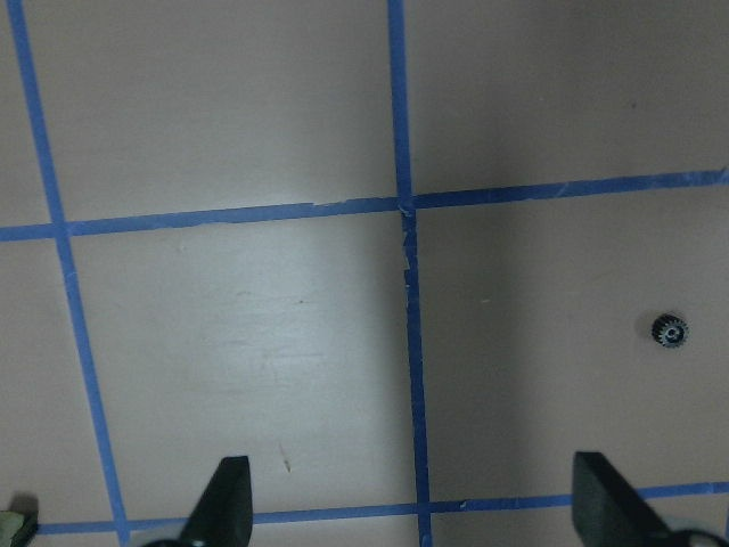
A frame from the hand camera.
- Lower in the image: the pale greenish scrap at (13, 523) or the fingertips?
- In the image, the pale greenish scrap at (13, 523) appears lower than the fingertips.
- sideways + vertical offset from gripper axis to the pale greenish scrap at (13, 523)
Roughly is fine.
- To line the gripper up with the pale greenish scrap at (13, 523) in its own frame, it should move 28 centimeters to the left and 16 centimeters down.
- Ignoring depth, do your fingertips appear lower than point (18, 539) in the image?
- No.
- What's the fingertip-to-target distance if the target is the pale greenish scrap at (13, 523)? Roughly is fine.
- The pale greenish scrap at (13, 523) is 39 centimeters away.
